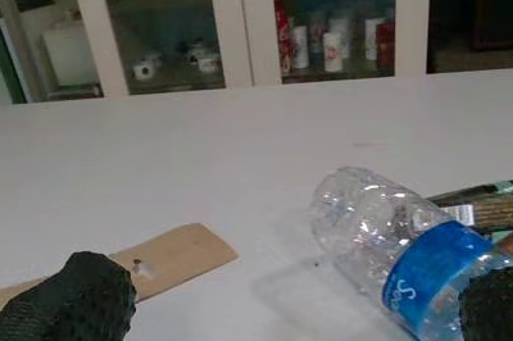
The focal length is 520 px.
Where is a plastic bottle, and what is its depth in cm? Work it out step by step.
Pixel: (418, 274)
Opposite edges: (389, 309), (452, 217)
Span in the image = sqrt((452 - 389)^2 + (309 - 217)^2) = 112 px
True span ≈ 4.8 cm
Depth = focal length * true span / span in the image = 520 * 4.8 / 112 = 22.3 cm
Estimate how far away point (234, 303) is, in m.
0.269
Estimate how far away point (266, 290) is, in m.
0.275
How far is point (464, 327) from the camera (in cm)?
10.7
